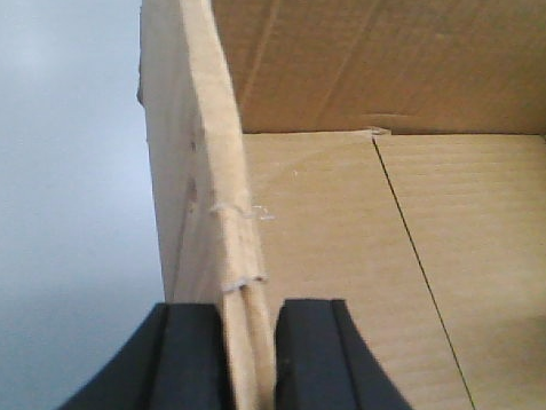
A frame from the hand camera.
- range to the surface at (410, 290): 0.331 m
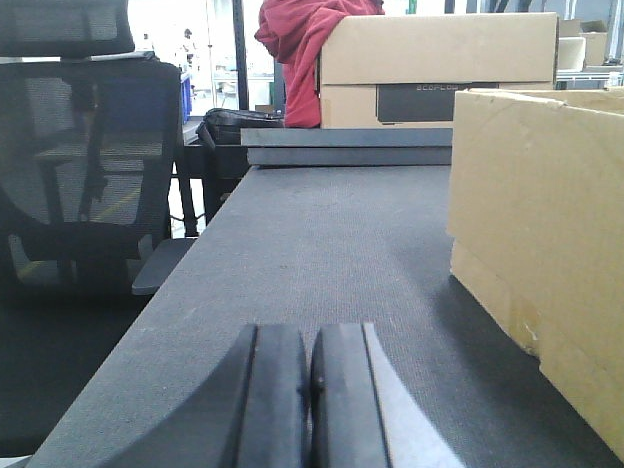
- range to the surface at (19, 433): 0.810 m
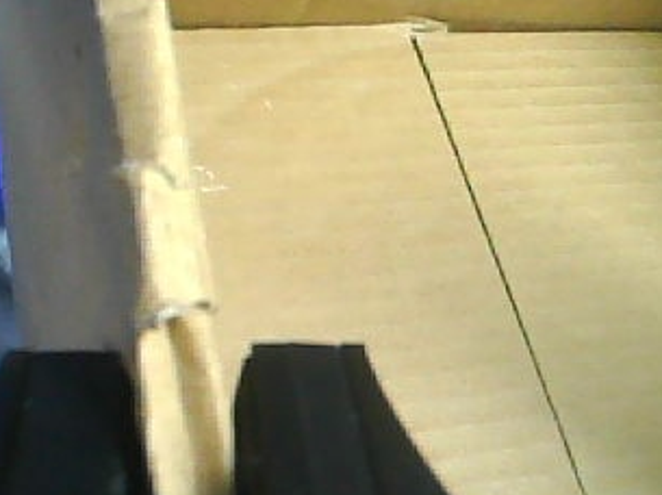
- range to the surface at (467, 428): 0.322 m
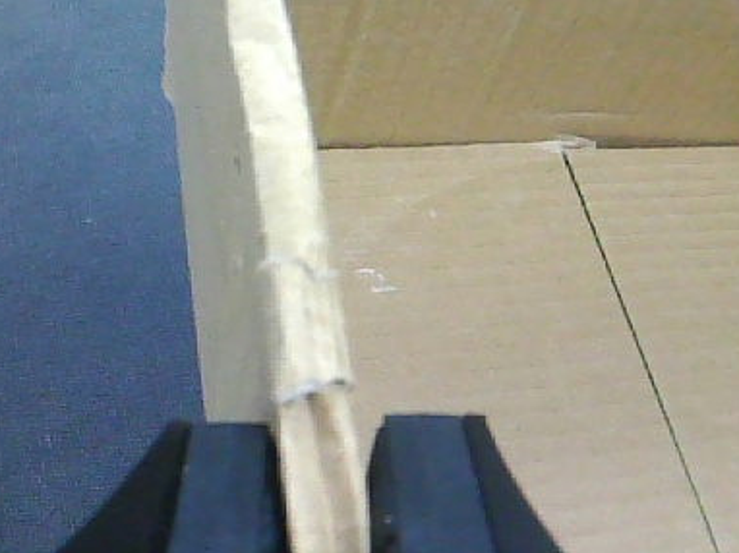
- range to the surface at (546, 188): 0.369 m
